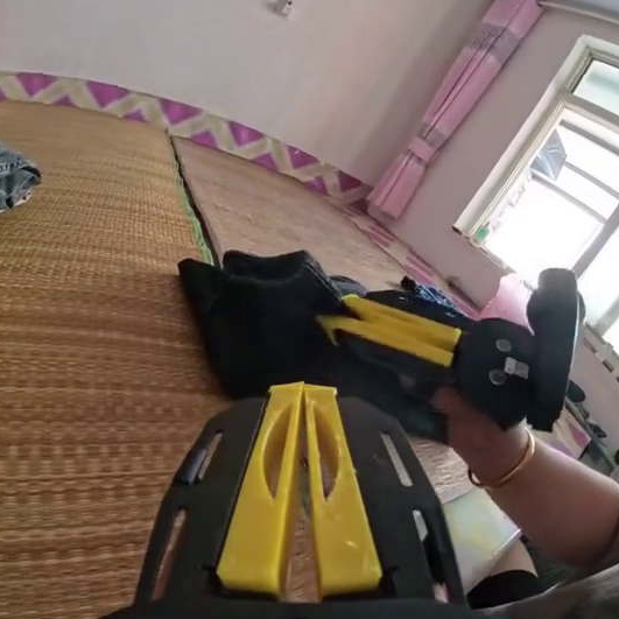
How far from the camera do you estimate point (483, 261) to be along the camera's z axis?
9.024ft

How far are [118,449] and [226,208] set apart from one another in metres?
1.131

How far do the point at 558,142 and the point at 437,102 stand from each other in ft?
4.045

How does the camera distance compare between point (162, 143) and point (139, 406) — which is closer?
point (139, 406)

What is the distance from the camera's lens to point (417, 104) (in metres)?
3.178

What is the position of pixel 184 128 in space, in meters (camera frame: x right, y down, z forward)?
(-1.031, -1.585, 2.536)

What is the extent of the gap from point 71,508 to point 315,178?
350.4 cm

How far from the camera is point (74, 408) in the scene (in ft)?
1.039

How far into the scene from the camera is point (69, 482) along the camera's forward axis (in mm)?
246

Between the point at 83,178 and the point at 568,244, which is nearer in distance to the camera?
the point at 83,178

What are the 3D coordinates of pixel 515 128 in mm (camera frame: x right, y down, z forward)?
(1878, -1791, 2551)

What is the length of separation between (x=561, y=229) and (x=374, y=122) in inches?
81.19

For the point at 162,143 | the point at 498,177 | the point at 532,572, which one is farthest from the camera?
the point at 498,177

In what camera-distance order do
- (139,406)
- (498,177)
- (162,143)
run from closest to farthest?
(139,406), (162,143), (498,177)

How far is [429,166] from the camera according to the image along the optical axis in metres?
3.197

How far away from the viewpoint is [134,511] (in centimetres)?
25.8

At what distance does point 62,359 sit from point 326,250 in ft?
4.048

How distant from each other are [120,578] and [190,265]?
1.774ft

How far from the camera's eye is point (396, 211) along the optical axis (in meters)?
3.400

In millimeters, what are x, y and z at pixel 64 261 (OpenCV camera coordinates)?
(-452, -112, 520)

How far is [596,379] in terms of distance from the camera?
1899 mm

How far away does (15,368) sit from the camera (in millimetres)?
311

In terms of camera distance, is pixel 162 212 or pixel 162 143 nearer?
pixel 162 212
